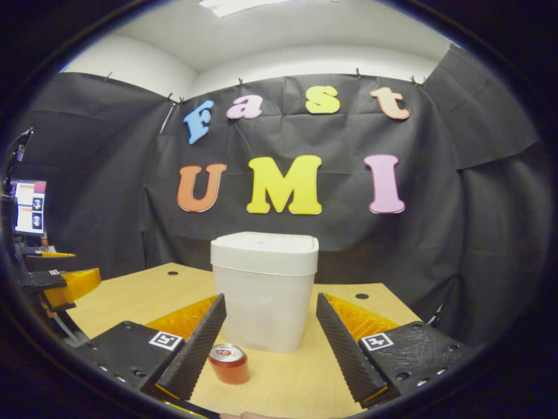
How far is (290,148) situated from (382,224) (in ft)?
1.920

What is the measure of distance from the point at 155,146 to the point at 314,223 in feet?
3.844

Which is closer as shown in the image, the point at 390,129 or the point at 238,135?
the point at 390,129

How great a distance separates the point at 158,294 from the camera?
1.635 ft

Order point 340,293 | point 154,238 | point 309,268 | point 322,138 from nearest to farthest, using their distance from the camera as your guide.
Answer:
point 309,268
point 340,293
point 322,138
point 154,238

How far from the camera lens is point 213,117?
1.015m

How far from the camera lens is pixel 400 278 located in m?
0.677

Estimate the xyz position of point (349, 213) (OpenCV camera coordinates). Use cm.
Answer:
(30.2, 1.7, 76.0)

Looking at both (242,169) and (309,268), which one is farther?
(242,169)

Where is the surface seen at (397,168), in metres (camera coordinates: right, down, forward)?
(0.542, -0.217, 0.706)

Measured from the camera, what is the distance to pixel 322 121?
846 mm

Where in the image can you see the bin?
(264, 302)

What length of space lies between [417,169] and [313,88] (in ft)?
2.547

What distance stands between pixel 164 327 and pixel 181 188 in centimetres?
104.5

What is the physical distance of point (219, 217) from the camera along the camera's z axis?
2.940 ft

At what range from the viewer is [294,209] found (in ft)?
2.712

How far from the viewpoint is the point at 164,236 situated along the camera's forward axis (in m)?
0.956

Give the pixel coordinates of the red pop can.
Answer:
(229, 364)

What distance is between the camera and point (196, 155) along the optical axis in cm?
98.5
